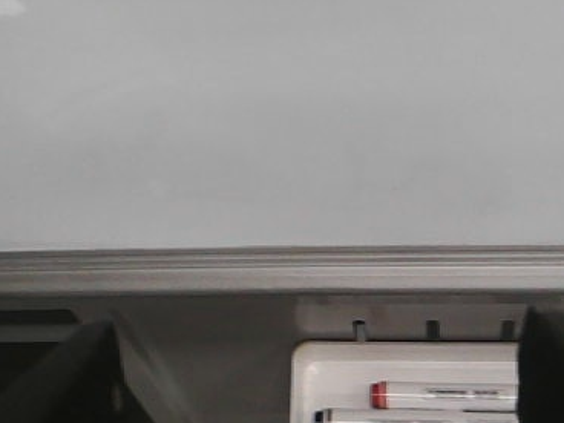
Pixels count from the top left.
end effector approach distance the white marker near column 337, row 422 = 0.227 m.
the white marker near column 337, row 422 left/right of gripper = Right.
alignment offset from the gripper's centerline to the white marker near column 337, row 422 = 0.011 m right, 0.199 m down.
